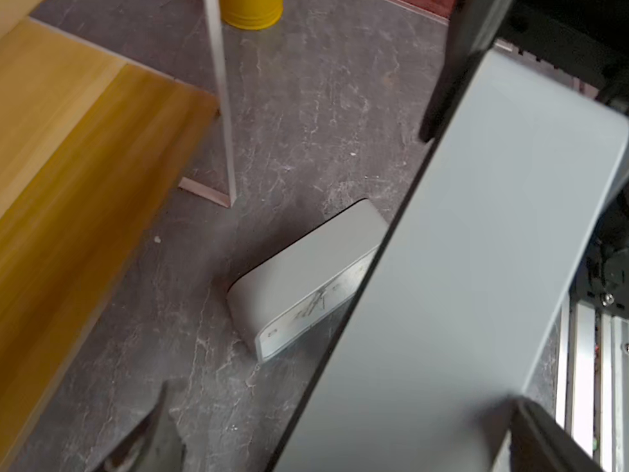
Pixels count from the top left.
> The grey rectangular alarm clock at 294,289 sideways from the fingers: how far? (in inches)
My estimate is 1.5 inches to the left.
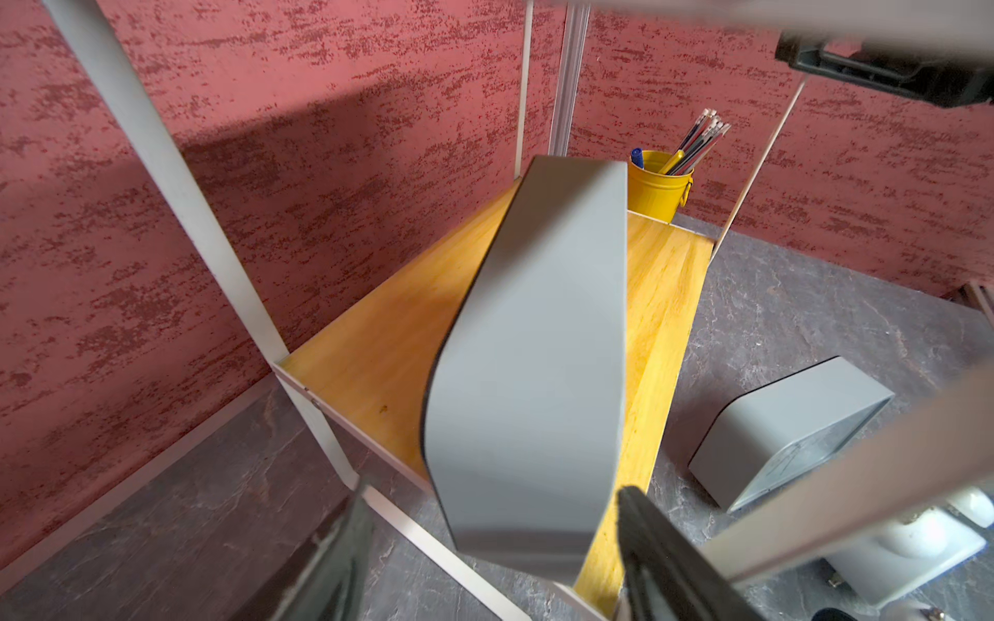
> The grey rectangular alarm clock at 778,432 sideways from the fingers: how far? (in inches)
My estimate is 8.0 inches to the right.
